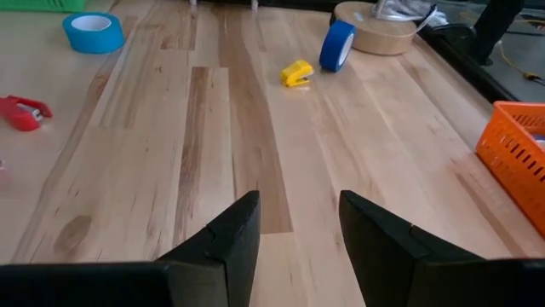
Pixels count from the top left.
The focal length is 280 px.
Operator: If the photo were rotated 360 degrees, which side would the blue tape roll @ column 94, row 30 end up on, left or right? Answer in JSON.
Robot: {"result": "left"}
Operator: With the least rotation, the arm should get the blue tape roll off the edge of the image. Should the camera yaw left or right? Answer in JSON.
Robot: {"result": "right"}
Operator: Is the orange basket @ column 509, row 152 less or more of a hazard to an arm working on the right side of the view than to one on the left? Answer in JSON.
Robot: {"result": "more"}
